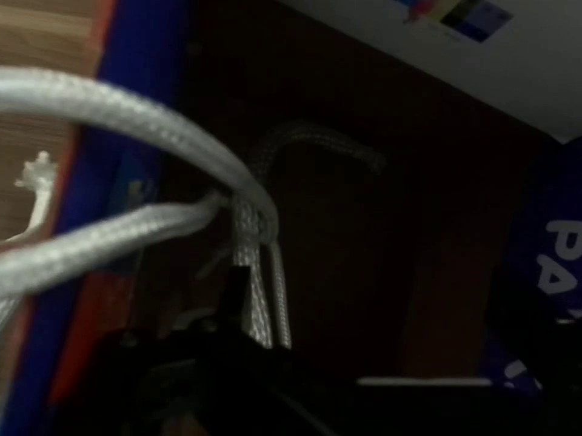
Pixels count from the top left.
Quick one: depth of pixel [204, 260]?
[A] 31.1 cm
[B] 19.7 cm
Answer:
[A] 31.1 cm
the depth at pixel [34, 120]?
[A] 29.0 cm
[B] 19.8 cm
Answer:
[A] 29.0 cm
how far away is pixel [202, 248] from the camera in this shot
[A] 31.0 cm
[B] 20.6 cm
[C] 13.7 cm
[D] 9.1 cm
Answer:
[A] 31.0 cm
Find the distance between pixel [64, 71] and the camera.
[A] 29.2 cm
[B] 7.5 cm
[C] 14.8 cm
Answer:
[A] 29.2 cm
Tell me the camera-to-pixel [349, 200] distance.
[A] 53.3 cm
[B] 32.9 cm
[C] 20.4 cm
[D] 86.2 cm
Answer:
[B] 32.9 cm
